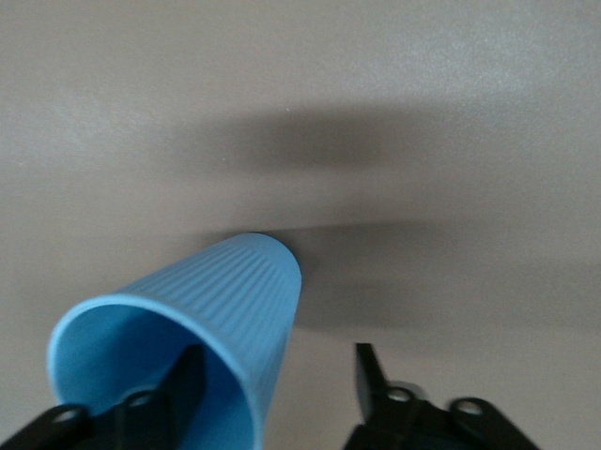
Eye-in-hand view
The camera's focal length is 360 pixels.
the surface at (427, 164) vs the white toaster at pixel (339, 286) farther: Not found
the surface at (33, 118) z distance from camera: 0.230 m
